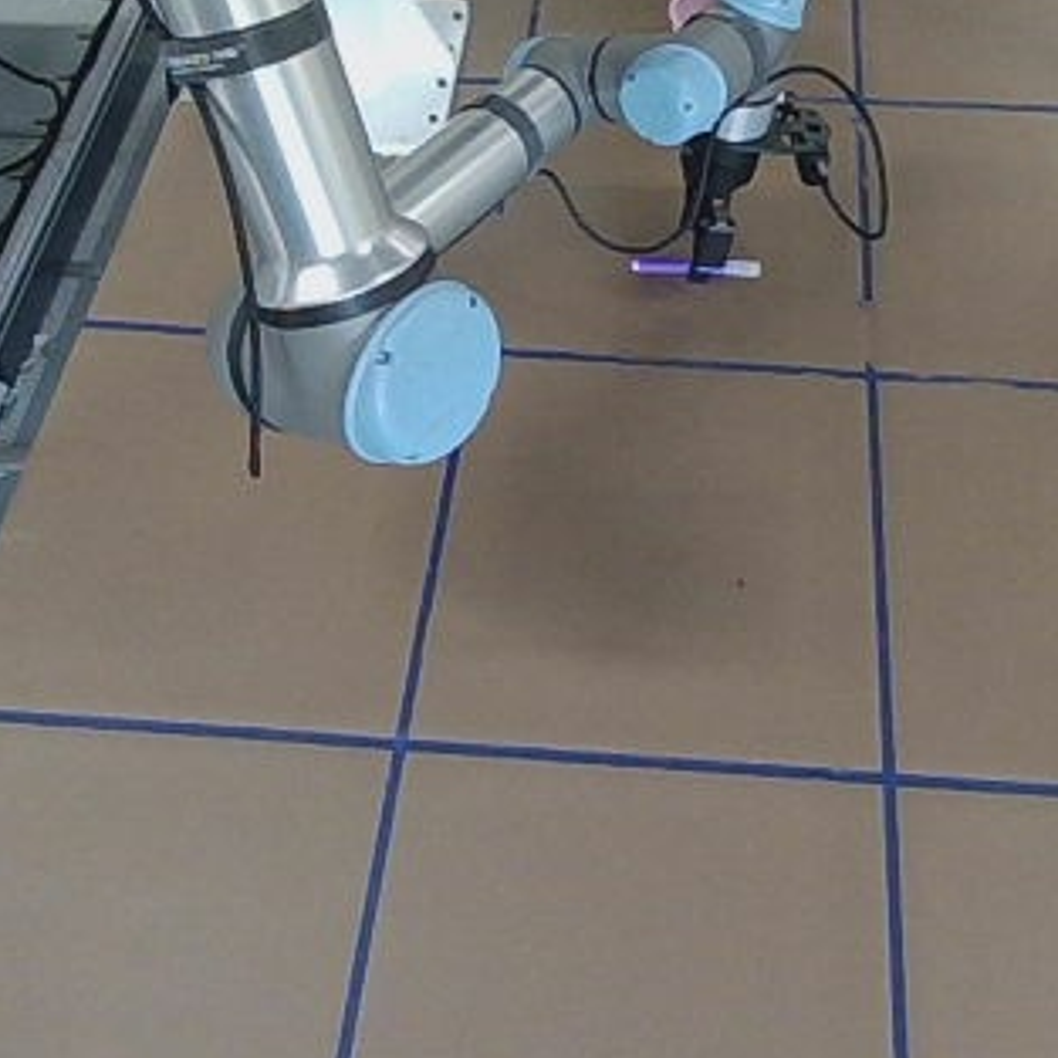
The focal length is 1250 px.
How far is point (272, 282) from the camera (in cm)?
74.0
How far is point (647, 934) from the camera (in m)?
0.941
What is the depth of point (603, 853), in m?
0.975
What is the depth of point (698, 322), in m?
1.276
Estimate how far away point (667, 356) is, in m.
1.255
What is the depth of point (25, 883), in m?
0.961
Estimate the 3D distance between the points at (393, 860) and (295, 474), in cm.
37.2
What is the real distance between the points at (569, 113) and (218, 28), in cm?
43.2
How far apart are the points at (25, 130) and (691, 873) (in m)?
2.149
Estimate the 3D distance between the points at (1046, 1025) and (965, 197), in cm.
83.2
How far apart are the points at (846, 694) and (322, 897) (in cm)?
44.8
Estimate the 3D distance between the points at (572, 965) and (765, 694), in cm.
26.3
